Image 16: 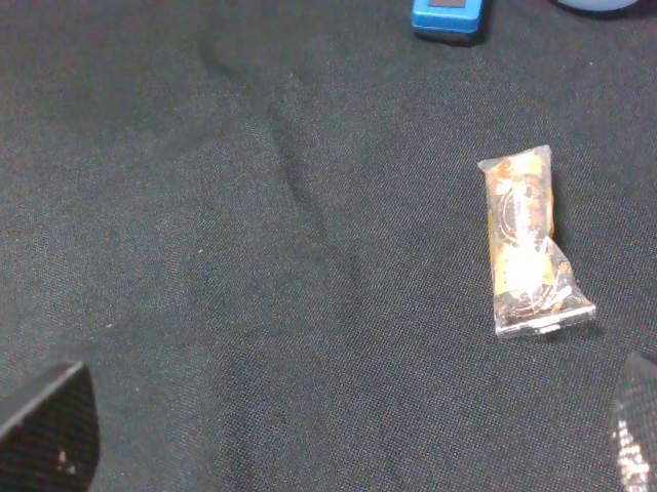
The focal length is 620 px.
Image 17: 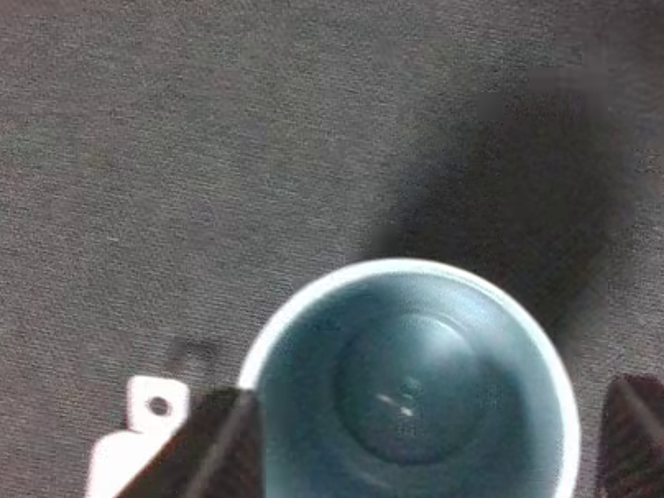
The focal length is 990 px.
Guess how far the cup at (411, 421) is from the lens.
Around 298 millimeters.
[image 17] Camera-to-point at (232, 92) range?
I'd say 305 millimeters.
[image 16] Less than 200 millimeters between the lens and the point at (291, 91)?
No.
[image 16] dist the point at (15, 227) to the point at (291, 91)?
Roughly 222 millimeters in a straight line.
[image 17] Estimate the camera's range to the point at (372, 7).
Maybe 302 millimeters.
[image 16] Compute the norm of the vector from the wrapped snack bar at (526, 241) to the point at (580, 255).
I get 51 millimeters.
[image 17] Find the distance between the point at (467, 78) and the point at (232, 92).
Roughly 72 millimeters.
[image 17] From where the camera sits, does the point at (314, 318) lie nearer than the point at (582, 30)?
Yes.
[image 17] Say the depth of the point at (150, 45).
Around 307 millimeters.
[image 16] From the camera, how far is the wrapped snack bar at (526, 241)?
The wrapped snack bar at (526, 241) sits about 378 millimeters away.
